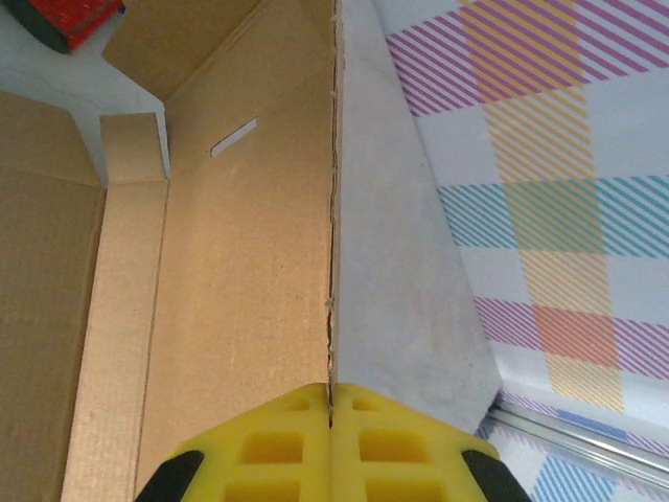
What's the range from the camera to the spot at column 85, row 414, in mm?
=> Around 202 mm.
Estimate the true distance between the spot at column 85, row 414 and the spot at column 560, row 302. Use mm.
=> Around 484 mm.
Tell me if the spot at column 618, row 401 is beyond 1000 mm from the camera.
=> No.
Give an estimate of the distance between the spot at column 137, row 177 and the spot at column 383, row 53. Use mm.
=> My estimate is 286 mm.
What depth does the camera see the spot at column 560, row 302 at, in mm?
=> About 481 mm.
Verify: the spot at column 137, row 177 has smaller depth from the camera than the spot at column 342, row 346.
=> Yes.
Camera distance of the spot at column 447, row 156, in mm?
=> Its depth is about 453 mm.
